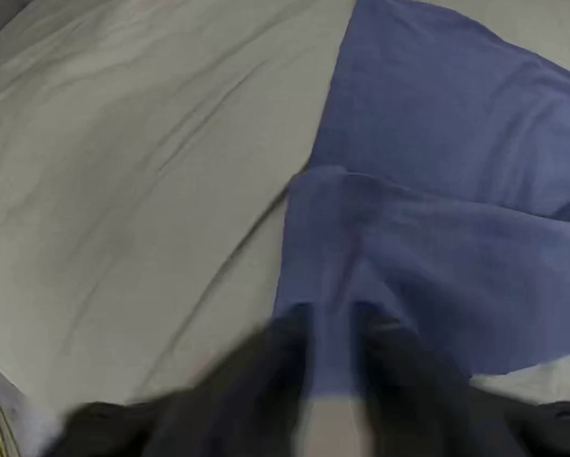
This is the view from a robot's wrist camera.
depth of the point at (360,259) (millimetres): 170
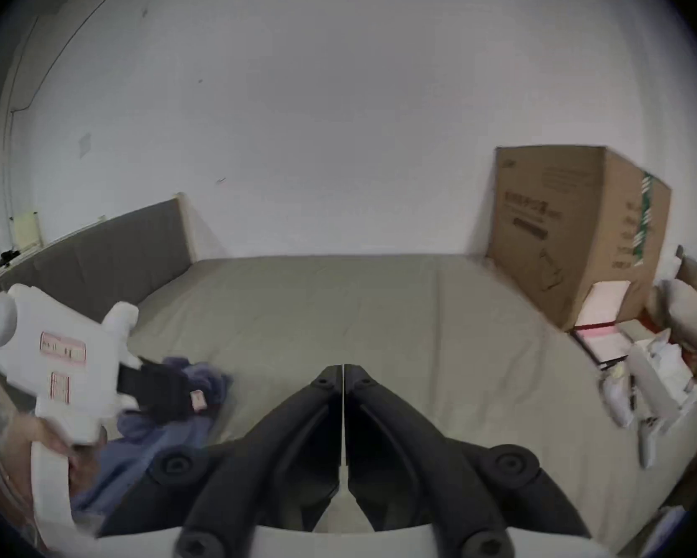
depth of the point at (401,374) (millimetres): 440
